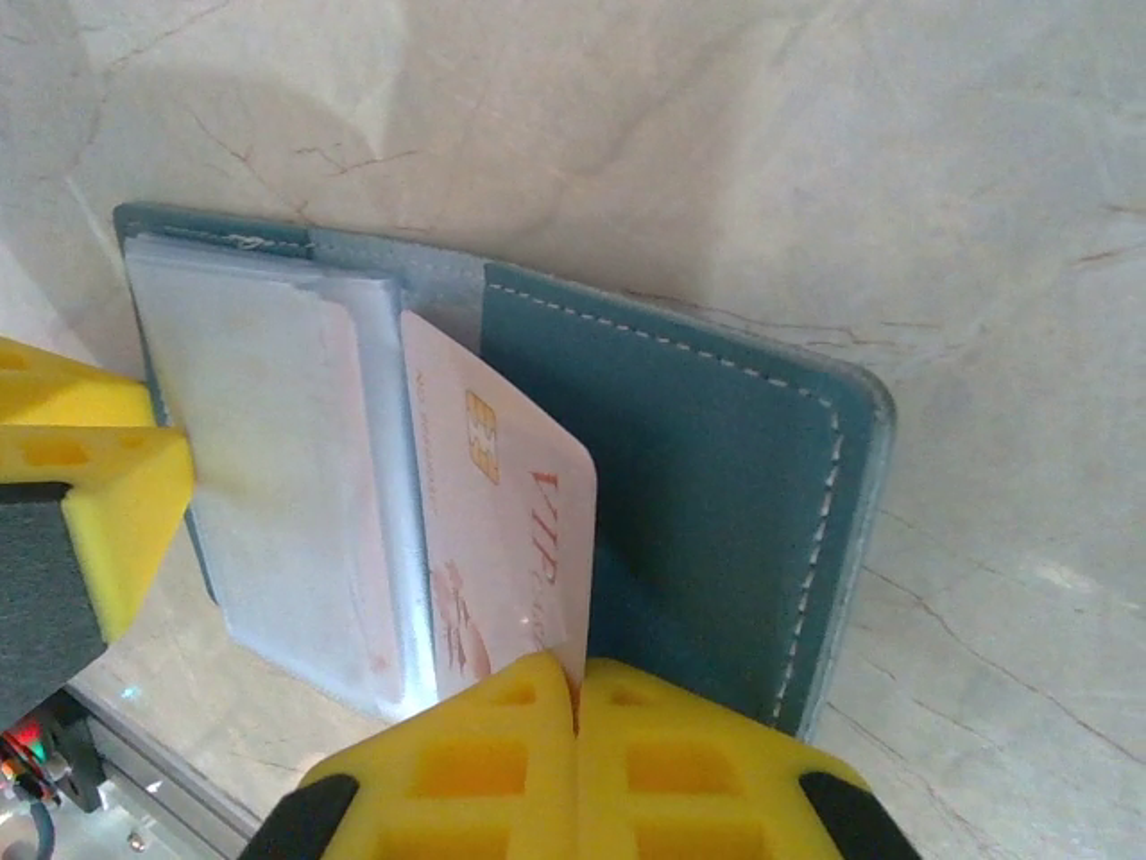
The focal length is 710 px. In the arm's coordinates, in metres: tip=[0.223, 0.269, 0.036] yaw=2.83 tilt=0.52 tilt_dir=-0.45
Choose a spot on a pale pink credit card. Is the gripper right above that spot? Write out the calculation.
Pale pink credit card: pixel (493, 520)
Going straight down, the gripper lands at: (635, 618)
Gap right in the picture ≈ -0.020 m
Gap up in the picture ≈ 0.017 m
Picture right, in the arm's axes = (cos(yaw), sin(yaw)) = (cos(2.83), sin(2.83)) = (-0.952, 0.307)
Picture up, in the arm's axes = (-sin(yaw), cos(yaw)) = (-0.307, -0.952)
Move = gap right * picture right + gap up * picture up = -0.020 * (-0.952, 0.307) + 0.017 * (-0.307, -0.952) = (0.014, -0.022) m
Target = tip + move = (0.223, 0.269) + (0.014, -0.022) = (0.237, 0.247) m
Distance to move = sqrt(0.014^2 + (-0.022)^2) = 0.026 m
Lined up (within 0.02 m)? 0.026 >= 0.02, so no
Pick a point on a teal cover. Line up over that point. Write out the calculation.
Teal cover: pixel (717, 486)
Going straight down, the gripper lands at: (635, 618)
Gap right in the picture ≈ 0.010 m
Gap up in the picture ≈ 0.024 m
Picture right, in the arm's axes = (cos(yaw), sin(yaw)) = (cos(2.83), sin(2.83)) = (-0.952, 0.307)
Picture up, in the arm's axes = (-sin(yaw), cos(yaw)) = (-0.307, -0.952)
Move = gap right * picture right + gap up * picture up = 0.010 * (-0.952, 0.307) + 0.024 * (-0.307, -0.952) = (-0.017, -0.020) m
Target = tip + move = (0.223, 0.269) + (-0.017, -0.020) = (0.206, 0.249) m
Distance to move = sqrt((-0.017)^2 + (-0.020)^2) = 0.026 m
Lined up before the move (within 0.02 m)? 0.026 >= 0.02, so no
